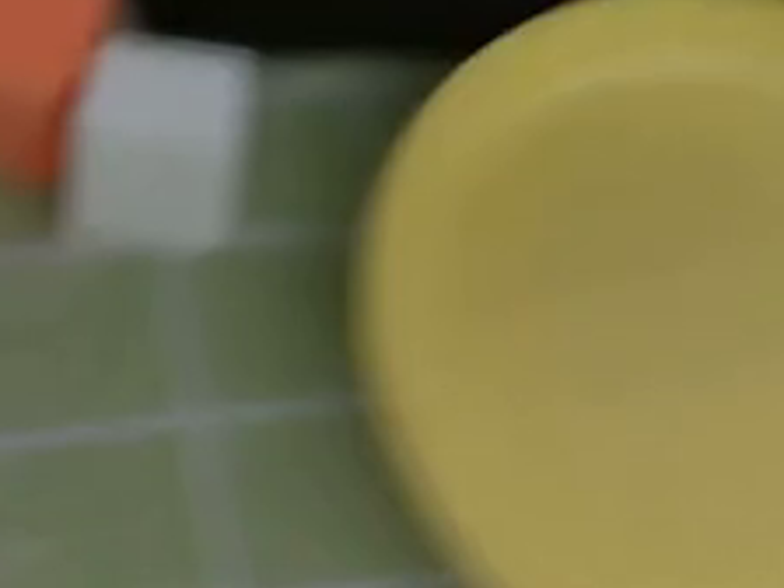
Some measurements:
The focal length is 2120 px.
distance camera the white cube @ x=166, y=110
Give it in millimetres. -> It's roughly 421 mm from the lens.
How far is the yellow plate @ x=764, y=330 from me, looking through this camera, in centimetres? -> I'd say 45.8 cm.
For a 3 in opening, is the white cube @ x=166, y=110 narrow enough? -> Yes
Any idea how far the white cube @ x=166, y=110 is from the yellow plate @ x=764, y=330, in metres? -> Roughly 0.139 m in a straight line.
